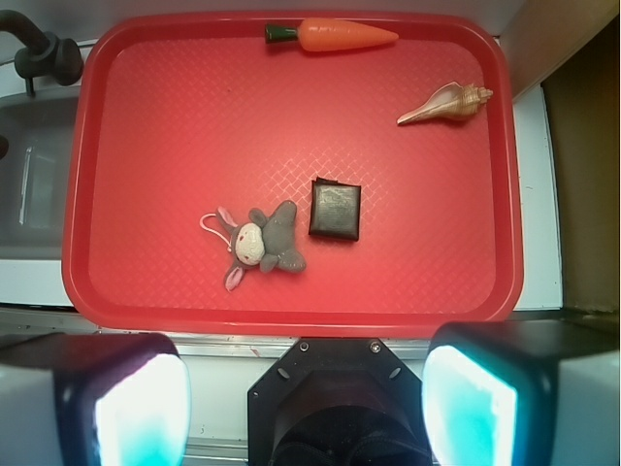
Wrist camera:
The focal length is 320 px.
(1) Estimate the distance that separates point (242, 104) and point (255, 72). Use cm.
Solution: 3.4 centimetres
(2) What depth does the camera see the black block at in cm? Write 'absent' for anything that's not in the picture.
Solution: 26.2 centimetres
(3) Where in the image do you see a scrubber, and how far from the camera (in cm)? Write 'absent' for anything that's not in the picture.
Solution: absent
